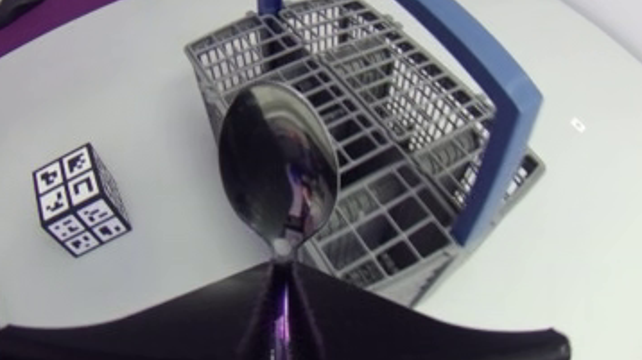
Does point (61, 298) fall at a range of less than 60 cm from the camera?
Yep.
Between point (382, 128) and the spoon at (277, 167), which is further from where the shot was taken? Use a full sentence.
Between point (382, 128) and the spoon at (277, 167), the one that lies farther from the camera is point (382, 128).
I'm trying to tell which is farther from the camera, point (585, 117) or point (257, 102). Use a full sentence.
Checking point (585, 117) against point (257, 102), the farther from the camera turns out to be point (585, 117).
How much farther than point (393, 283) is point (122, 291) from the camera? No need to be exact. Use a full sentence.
The depth offset of point (122, 291) relative to point (393, 283) is 11 cm.
